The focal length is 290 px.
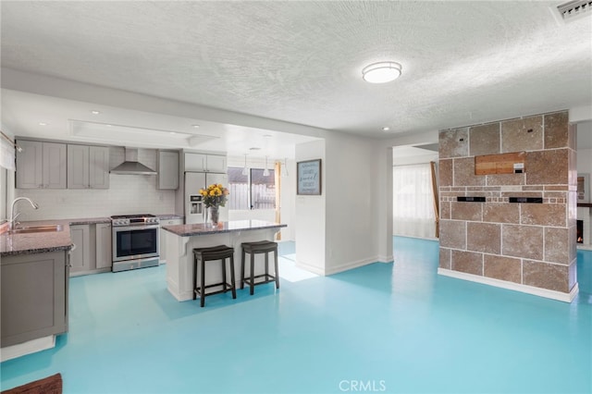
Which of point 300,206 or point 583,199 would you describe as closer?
point 300,206

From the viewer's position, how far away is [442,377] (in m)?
2.30

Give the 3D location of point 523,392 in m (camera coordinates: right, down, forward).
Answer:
(1.67, 1.44, 2.14)

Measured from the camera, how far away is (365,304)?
3.76 m

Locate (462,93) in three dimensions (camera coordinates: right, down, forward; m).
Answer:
(1.87, -1.16, 3.27)

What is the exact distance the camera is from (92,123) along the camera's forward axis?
4.20 metres

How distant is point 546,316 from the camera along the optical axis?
11.2 feet

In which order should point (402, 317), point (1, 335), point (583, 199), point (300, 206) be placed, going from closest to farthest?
point (1, 335), point (402, 317), point (300, 206), point (583, 199)

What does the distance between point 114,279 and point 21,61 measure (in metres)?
3.52

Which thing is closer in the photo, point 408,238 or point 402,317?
point 402,317

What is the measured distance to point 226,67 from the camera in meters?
2.56

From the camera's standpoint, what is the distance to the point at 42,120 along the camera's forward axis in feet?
12.4

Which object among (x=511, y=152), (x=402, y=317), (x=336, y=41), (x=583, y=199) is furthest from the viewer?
(x=583, y=199)

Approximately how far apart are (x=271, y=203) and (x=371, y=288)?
4867 millimetres

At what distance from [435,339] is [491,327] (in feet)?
2.55

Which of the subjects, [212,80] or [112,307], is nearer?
[212,80]

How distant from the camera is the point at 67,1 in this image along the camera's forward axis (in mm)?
1689

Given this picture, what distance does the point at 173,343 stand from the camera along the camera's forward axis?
2.82 m

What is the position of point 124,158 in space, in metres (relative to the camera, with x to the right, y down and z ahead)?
(-3.48, -0.78, 5.89)

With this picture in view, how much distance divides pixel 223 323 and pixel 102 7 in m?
2.98

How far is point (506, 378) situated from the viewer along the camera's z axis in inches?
90.5

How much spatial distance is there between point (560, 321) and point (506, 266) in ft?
3.89

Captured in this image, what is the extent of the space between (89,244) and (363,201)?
5.09 meters
